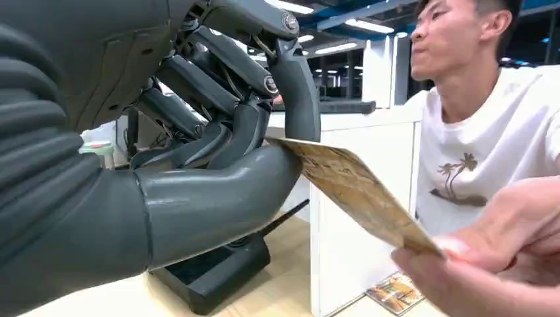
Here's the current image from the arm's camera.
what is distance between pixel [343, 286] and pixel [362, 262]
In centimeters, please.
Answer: Somewhere around 4.0 centimeters.
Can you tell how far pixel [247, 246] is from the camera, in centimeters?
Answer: About 40.2 centimeters.
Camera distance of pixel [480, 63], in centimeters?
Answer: Pixel [480, 63] sits about 52.6 centimeters away.
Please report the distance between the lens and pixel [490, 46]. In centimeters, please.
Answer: Roughly 51.1 centimeters.
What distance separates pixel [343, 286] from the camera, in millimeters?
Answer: It's roughly 353 millimeters from the lens.
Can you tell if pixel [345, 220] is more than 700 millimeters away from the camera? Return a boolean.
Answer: False
